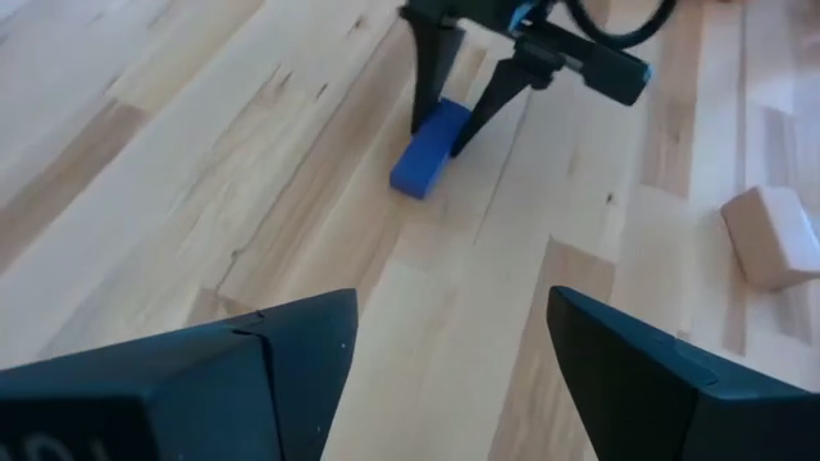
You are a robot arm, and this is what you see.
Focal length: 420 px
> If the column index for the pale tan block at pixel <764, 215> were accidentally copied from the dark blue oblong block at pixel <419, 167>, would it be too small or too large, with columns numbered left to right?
too small
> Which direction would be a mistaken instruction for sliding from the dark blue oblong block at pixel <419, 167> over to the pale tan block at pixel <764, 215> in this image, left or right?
left
